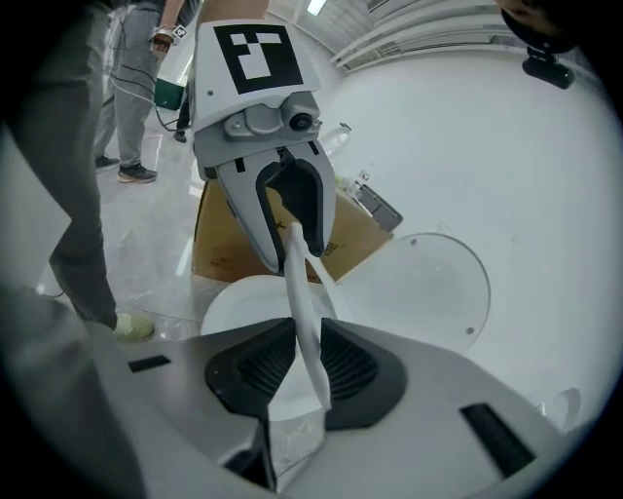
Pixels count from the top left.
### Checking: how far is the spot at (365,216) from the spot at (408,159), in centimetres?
57.1 cm.

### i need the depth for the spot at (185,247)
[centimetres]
61.3 cm.

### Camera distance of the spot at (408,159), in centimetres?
72.6 cm.

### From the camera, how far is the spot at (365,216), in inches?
22.4 in.

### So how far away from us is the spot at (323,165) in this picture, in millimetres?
132 mm.

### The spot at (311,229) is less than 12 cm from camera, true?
No.

